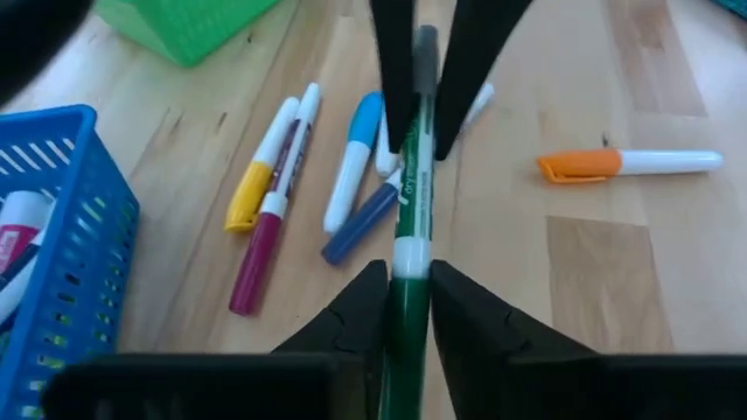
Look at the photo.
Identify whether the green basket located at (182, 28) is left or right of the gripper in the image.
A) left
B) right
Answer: A
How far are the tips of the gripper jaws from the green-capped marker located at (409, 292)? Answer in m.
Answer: 0.013 metres
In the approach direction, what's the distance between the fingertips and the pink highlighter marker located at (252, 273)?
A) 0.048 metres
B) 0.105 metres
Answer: A
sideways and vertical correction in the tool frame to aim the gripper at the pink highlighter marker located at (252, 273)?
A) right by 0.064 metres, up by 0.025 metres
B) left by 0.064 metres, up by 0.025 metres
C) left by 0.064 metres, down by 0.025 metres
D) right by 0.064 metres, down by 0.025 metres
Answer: C
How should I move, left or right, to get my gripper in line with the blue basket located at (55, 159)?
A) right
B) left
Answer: B
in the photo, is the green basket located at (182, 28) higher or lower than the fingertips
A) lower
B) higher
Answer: B
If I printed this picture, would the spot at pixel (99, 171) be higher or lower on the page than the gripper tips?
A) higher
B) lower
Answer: A
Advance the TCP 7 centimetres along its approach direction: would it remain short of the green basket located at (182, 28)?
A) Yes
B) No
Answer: A
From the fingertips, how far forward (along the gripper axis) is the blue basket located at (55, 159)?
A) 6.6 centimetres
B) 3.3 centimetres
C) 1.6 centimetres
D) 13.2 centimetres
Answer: A
